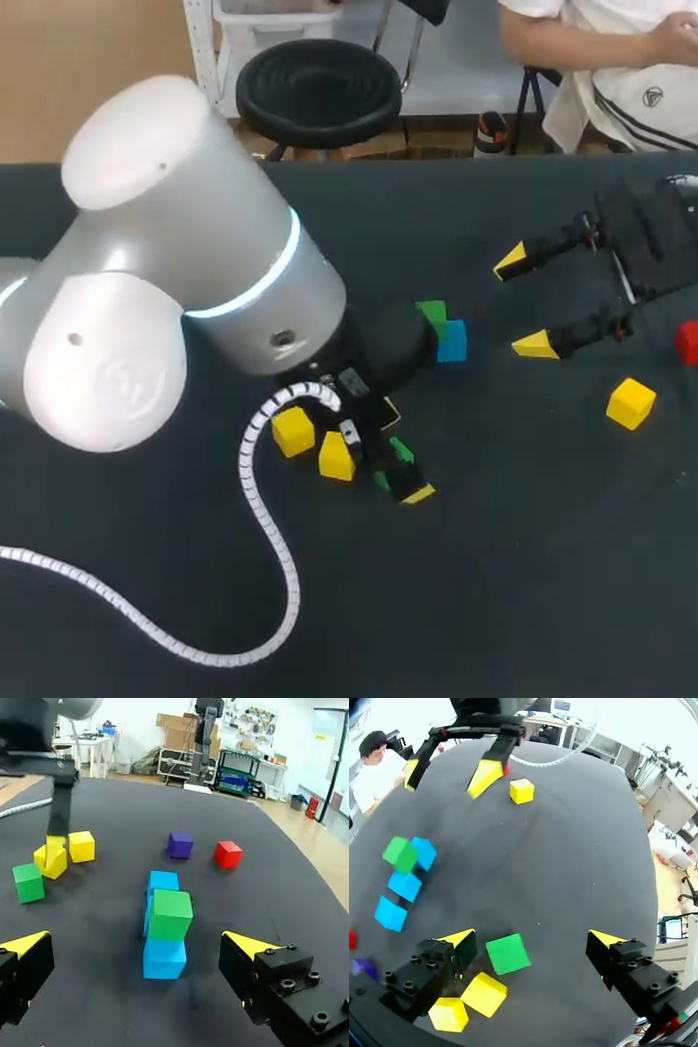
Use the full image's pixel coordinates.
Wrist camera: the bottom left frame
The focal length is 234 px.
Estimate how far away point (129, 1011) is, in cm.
14.8
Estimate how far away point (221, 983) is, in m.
0.176
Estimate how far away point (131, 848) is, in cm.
35.7
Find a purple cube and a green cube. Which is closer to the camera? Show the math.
Purple cube: at (181, 843), depth ≈ 33.8 cm
Green cube: at (170, 913), depth ≈ 16.8 cm
Comparison: 16.8 < 33.8
Answer: green cube
